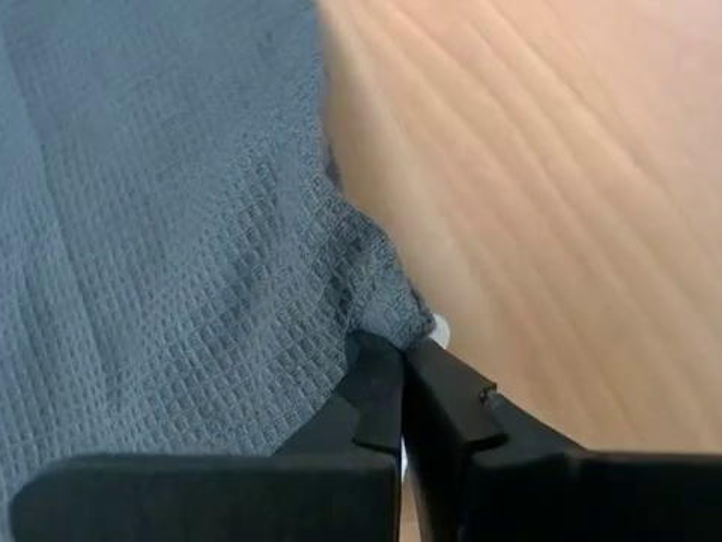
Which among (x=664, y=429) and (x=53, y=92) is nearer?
(x=664, y=429)

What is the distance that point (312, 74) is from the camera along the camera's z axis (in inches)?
5.40

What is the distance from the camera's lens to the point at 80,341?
0.139m

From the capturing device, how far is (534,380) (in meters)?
0.113

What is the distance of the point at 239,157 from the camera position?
0.137 meters

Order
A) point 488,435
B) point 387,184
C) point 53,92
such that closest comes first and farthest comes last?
1. point 488,435
2. point 387,184
3. point 53,92

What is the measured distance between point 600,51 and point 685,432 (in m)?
0.091

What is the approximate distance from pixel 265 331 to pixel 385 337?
0.120 ft

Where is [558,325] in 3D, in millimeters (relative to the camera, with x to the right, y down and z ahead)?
(46, 13, 114)

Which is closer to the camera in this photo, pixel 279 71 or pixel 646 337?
pixel 646 337

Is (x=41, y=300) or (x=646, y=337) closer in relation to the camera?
(x=646, y=337)

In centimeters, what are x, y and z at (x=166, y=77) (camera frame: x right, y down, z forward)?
(-6.0, -6.0, 15.0)

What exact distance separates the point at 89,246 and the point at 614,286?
144 millimetres

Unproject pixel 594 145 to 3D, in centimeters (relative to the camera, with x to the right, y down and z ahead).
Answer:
(5.6, -3.0, 11.8)

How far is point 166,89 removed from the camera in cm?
14.9

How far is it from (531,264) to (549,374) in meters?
0.026

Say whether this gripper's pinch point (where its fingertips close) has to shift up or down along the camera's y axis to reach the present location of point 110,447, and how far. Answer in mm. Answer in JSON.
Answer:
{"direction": "down", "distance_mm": 28}

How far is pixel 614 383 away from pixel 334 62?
11.0 centimetres

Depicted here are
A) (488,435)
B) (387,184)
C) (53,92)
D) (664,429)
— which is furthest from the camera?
(53,92)

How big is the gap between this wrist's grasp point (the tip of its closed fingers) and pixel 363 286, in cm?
1.9

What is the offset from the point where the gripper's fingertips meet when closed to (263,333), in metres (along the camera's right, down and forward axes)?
(-0.032, -0.004, 0.013)

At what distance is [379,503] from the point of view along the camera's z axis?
0.035m

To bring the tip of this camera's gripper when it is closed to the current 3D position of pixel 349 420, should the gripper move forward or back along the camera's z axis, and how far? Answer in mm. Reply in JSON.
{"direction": "back", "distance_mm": 44}

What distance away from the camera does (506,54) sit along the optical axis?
0.417 ft

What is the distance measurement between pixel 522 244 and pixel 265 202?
0.220 ft

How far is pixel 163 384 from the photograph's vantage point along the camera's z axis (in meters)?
0.127

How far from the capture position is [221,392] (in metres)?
0.123
